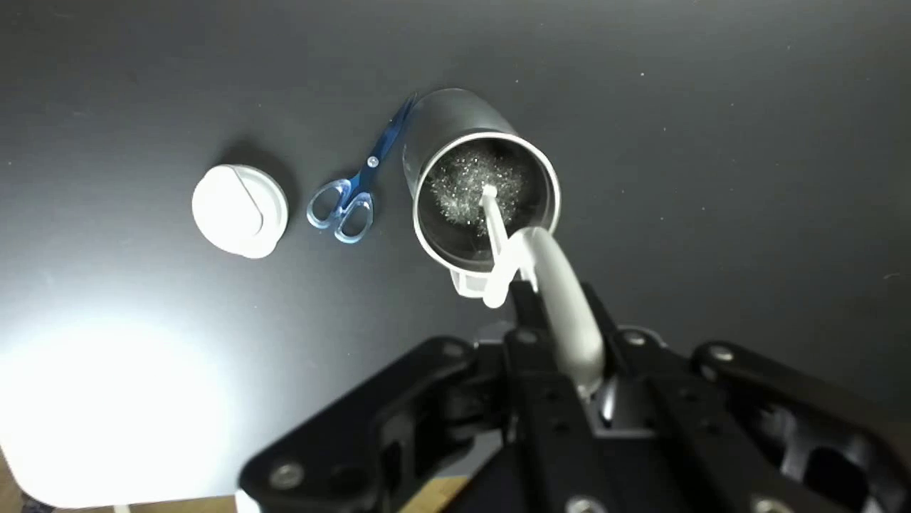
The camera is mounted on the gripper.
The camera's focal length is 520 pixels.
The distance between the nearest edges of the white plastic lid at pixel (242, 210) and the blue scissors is 0.021m.
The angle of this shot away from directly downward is 24°.
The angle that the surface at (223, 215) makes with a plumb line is 87°.
